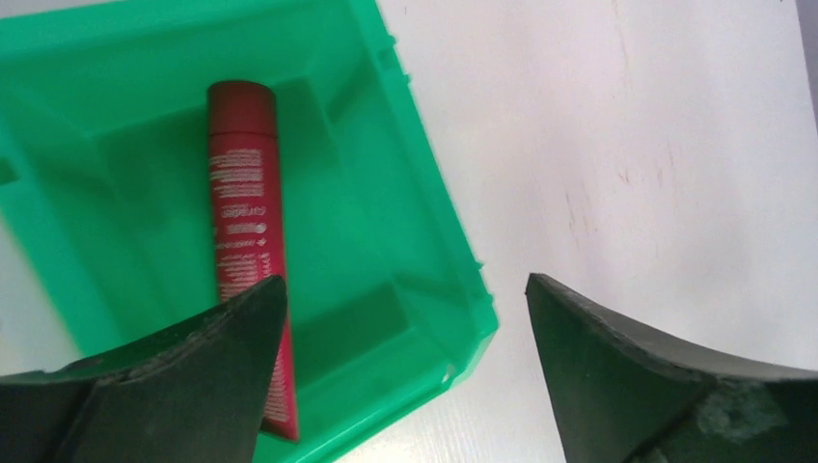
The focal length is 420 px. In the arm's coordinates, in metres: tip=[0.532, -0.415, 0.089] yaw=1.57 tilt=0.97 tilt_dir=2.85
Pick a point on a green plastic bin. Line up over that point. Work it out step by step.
Green plastic bin: at (83, 158)
Spot straight below the gripper: (357, 272)
Error right in the image ≈ -0.112 m
Error up in the image ≈ 0.048 m
Image right, in the arm's axes = (cos(yaw), sin(yaw)) = (cos(1.57), sin(1.57)) = (0.001, 1.000)
Image up, in the arm's axes = (-sin(yaw), cos(yaw)) = (-1.000, 0.001)
Move = error right × image right + error up × image up = -0.112 × (0.001, 1.000) + 0.048 × (-1.000, 0.001) = (-0.048, -0.112) m
New position = tip + move = (0.532, -0.415) + (-0.048, -0.112) = (0.484, -0.527) m
Distance to move = √((-0.048)² + (-0.112)²) = 0.122 m
Lined up already (within 0.02 m)? 0.122 ≥ 0.02, so no
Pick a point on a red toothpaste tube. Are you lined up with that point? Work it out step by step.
Red toothpaste tube: at (245, 168)
Spot straight below the gripper: (357, 272)
Error right in the image ≈ -0.053 m
Error up in the image ≈ 0.045 m
Image right, in the arm's axes = (cos(yaw), sin(yaw)) = (cos(1.57), sin(1.57)) = (0.001, 1.000)
Image up, in the arm's axes = (-sin(yaw), cos(yaw)) = (-1.000, 0.001)
Move = error right × image right + error up × image up = -0.053 × (0.001, 1.000) + 0.045 × (-1.000, 0.001) = (-0.045, -0.053) m
New position = tip + move = (0.532, -0.415) + (-0.045, -0.053) = (0.487, -0.468) m
Distance to move = √((-0.045)² + (-0.053)²) = 0.070 m
Lined up (within 0.02 m)? 0.070 ≥ 0.02, so no
